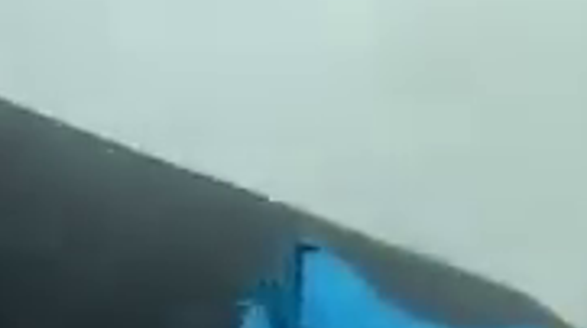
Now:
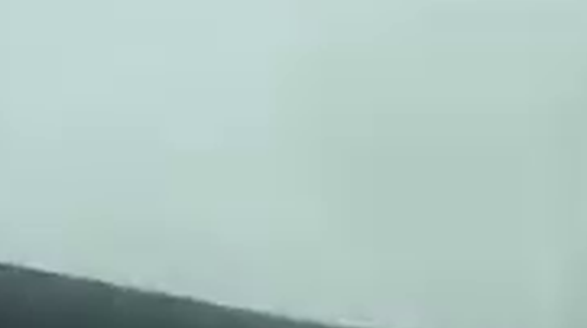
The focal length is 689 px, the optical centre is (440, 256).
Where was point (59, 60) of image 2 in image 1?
out of view
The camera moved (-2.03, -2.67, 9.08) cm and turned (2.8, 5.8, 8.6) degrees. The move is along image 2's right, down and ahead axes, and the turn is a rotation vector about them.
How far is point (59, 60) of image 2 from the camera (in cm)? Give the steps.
Match in image 1: out of view, so can't triangulate
Depth ≈ 43.3 cm
